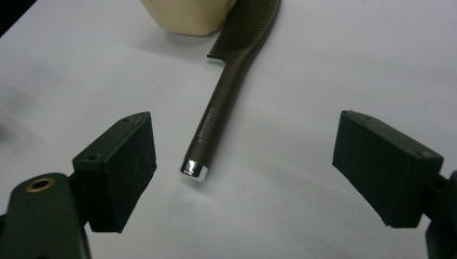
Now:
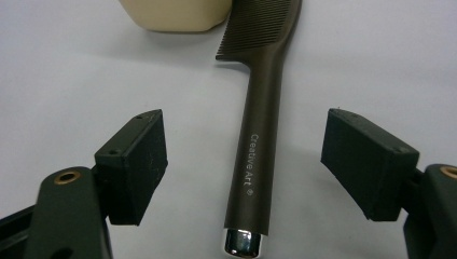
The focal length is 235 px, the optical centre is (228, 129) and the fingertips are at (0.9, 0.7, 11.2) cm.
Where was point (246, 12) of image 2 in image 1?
[234, 23]
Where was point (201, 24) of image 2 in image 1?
[201, 30]
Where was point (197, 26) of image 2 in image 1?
[199, 31]
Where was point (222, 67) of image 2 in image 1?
[212, 63]
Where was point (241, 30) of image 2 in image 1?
[227, 37]
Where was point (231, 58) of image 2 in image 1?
[217, 57]
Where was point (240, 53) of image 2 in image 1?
[222, 54]
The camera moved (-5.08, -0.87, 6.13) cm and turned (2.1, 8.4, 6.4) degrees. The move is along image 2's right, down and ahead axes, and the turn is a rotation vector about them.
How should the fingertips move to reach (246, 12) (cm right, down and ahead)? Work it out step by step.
Match in image 1: (234, 23)
Lens distortion: small
Without the rotation = (234, 23) rotated by (-2.1, -8.4, -6.4) degrees = (188, 34)
Disparity in x = 188 - 246 = -58 px
Pixels from centre = 188 - 228 = -40 px
Depth = (focal length * move right - pixels from centre * move ahead) / disparity = (235 * (-5.08) - (-40) * 6.13) / (-58) = (-1193.8 - (-245.2)) / (-58) = -948.6 / (-58) = 16.4 cm
Right of the camera = (x - centre x) * depth / focal length = (246 - 228) * 16.4 / 235 = 1.3 cm
Down from the camera = (y - centre y) * depth / focal length = (12 - 129) * 16.4 / 235 = -8.2 cm
From the fingertips = (right, down, depth) - fingertips = (1.3, -8.2, 16.4) - (0.9, 0.7, 11.2) = (0.4, -8.9, 5.2) cm
Between the fingers? no
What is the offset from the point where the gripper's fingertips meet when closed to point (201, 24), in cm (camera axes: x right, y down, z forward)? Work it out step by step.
Match in image 1: (201, 30)
Lens distortion: small
Without the rotation = (201, 30) rotated by (-2.1, -8.4, -6.4) degrees = (155, 43)
Disparity in x = 155 - 201 = -46 px
Pixels from centre = 155 - 228 = -73 px
Depth = (focal length * move right - pixels from centre * move ahead) / disparity = (235 * (-5.08) - (-73) * 6.13) / (-46) = (-1193.8 - (-447.49)) / (-46) = -746.31 / (-46) = 16.2 cm
Right of the camera = (x - centre x) * depth / focal length = (201 - 228) * 16.2 / 235 = -1.9 cm
Down from the camera = (y - centre y) * depth / focal length = (24 - 129) * 16.2 / 235 = -7.2 cm
From the fingertips = (right, down, depth) - fingertips = (-1.9, -7.2, 16.2) - (0.9, 0.7, 11.2) = (-2.8, -7.9, 5.0) cm
Between the fingers? no
